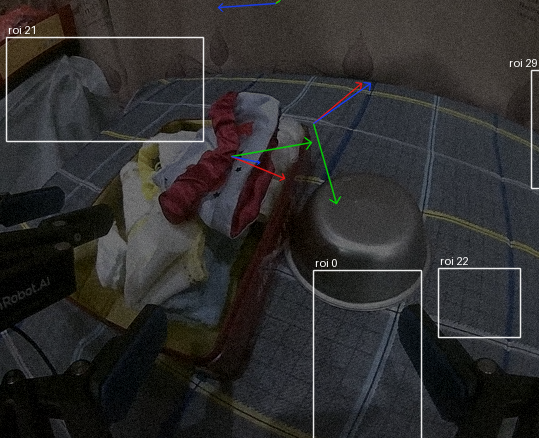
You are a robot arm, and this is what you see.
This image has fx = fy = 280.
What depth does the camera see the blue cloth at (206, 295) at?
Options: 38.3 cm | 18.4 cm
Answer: 18.4 cm
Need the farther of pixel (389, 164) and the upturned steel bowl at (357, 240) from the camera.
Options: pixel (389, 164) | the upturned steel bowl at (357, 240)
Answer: pixel (389, 164)
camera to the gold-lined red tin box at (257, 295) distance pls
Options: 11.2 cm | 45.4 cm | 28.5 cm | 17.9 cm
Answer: 17.9 cm
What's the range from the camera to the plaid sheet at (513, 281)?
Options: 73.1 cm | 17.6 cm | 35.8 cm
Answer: 17.6 cm
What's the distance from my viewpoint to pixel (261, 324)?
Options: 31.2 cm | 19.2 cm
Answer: 19.2 cm
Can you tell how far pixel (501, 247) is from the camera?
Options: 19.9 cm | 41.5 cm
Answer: 19.9 cm
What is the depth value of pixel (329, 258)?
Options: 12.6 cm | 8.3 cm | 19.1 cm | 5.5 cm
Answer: 19.1 cm
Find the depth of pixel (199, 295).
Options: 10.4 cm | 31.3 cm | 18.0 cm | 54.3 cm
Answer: 18.0 cm
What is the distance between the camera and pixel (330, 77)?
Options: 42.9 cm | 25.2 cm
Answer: 42.9 cm
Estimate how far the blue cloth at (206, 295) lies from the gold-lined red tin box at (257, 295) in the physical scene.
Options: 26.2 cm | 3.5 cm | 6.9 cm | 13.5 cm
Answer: 3.5 cm
